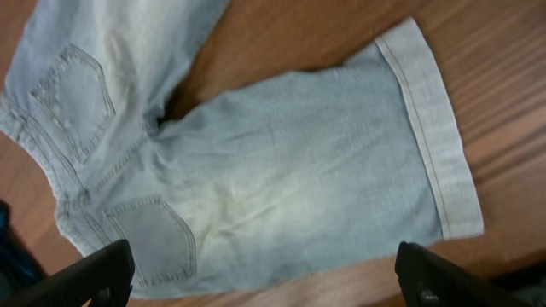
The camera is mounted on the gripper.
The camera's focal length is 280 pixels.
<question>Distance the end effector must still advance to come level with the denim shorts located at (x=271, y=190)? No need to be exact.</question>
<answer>20 cm</answer>
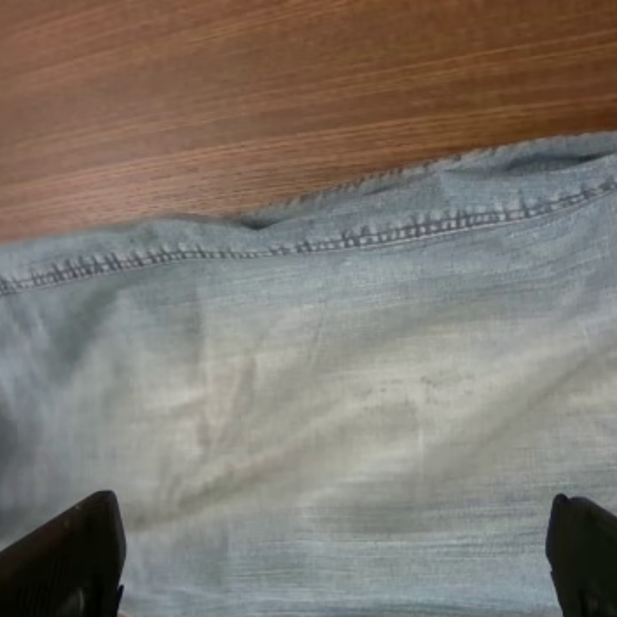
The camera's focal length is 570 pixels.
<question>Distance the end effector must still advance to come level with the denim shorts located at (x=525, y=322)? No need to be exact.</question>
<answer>15 cm</answer>
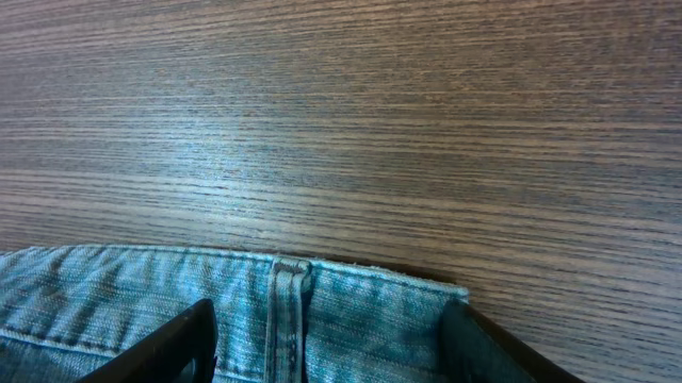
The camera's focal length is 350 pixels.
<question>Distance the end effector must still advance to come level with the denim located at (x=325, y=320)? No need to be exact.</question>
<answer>1 cm</answer>
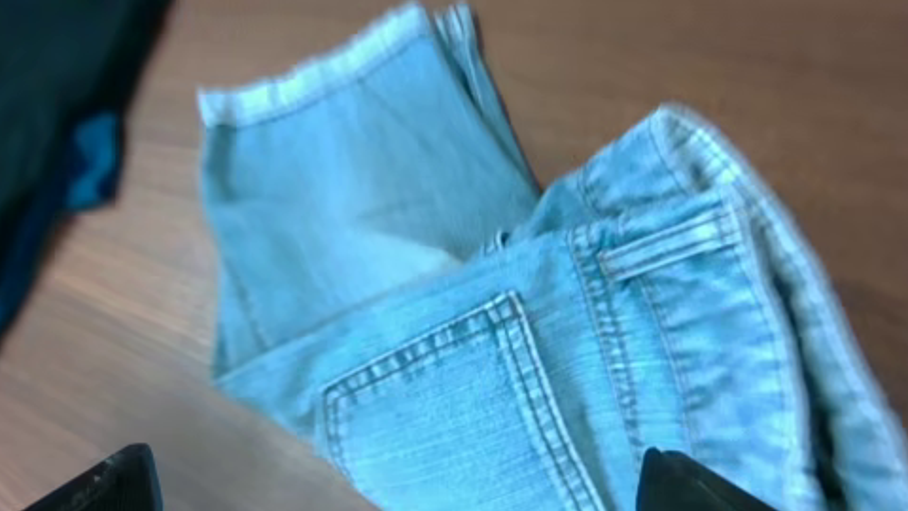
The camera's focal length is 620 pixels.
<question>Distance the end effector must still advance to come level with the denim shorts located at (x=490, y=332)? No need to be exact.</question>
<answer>15 cm</answer>
